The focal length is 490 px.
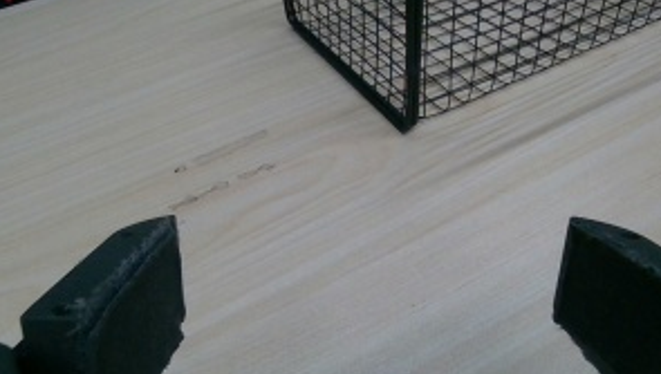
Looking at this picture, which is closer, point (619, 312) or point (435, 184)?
point (619, 312)

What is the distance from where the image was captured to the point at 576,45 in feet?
0.914

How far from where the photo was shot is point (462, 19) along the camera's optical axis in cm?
31.4

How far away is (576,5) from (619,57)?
0.057m

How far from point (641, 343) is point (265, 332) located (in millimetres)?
129

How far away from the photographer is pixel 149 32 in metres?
0.364

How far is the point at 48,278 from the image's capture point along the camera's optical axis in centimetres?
21.2

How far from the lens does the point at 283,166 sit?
0.243 meters

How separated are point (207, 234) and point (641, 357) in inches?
6.92

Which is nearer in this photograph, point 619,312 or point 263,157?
point 619,312

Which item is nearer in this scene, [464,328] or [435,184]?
[464,328]

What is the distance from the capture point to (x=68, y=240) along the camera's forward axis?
0.227 m

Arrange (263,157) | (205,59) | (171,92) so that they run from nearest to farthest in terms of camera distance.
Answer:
1. (263,157)
2. (171,92)
3. (205,59)

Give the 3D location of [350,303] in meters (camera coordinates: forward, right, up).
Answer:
(0.184, 0.008, -0.045)

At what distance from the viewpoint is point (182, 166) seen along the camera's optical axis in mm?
253

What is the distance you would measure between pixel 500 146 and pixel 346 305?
4.32 inches

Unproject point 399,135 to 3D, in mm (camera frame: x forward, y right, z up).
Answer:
(247, 35, 26)

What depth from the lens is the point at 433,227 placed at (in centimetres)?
20.4

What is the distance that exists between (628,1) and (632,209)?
168mm

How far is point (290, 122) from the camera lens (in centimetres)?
26.6

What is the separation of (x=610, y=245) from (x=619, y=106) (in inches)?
7.28

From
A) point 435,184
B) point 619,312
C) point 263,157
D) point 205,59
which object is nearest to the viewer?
point 619,312

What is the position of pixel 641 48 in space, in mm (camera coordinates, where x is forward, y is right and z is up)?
(270, 170, 76)
